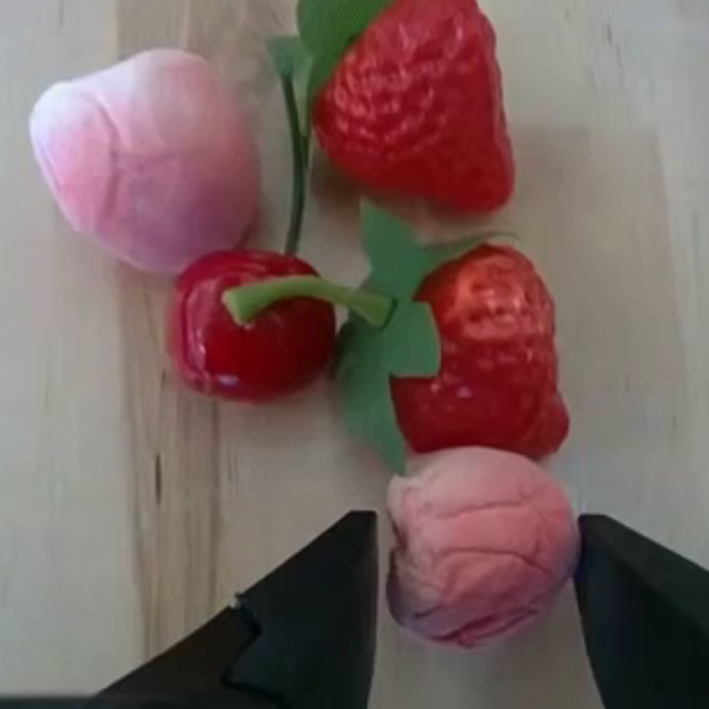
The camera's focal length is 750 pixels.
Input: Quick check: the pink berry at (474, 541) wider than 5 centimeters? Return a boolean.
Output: false
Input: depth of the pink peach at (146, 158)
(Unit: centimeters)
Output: The depth is 10.5 centimeters.
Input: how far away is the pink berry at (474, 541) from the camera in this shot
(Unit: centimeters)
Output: Its depth is about 9.6 centimeters.
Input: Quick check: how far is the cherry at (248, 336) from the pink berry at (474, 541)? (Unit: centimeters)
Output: Straight line: 4.1 centimeters.
